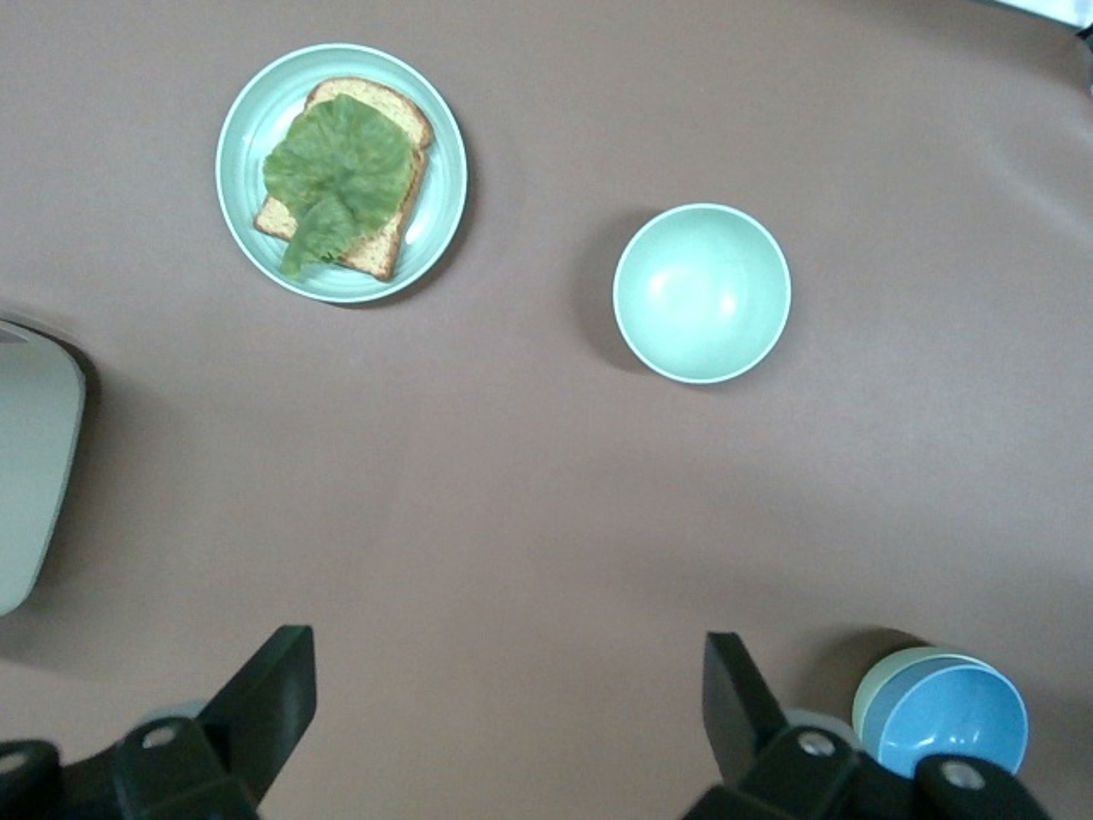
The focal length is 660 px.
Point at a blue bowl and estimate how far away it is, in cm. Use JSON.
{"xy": [946, 704], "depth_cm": 55.5}
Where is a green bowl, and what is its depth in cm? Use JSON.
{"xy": [704, 274], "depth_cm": 54.5}
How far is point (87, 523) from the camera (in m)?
0.575
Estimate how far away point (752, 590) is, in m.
0.580
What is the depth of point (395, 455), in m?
0.568
